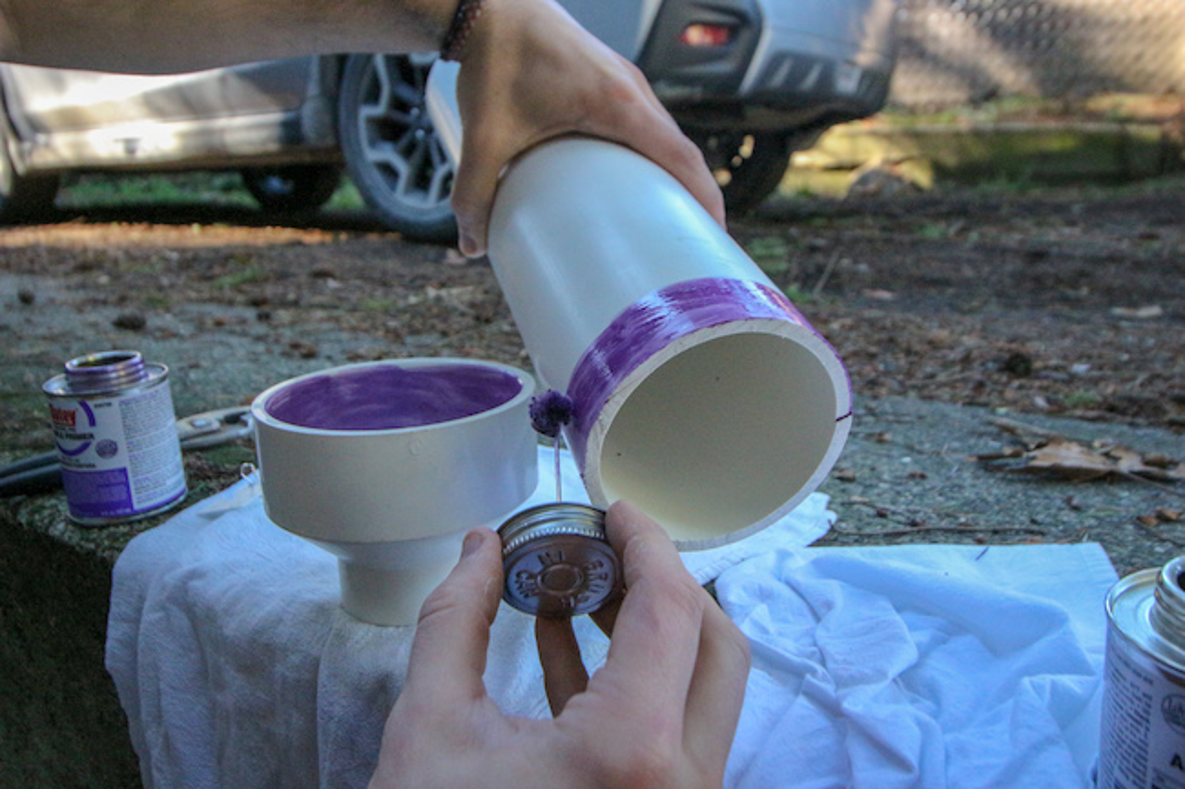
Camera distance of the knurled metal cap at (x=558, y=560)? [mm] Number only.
527
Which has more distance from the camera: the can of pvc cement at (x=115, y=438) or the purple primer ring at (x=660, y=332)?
can of pvc cement
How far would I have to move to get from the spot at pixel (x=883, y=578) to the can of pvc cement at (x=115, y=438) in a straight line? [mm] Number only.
379
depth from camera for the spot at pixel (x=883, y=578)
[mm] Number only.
666
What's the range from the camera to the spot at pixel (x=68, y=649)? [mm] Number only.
760
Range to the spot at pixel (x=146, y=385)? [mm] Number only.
712
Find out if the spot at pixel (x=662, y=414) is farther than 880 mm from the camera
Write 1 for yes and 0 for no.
0
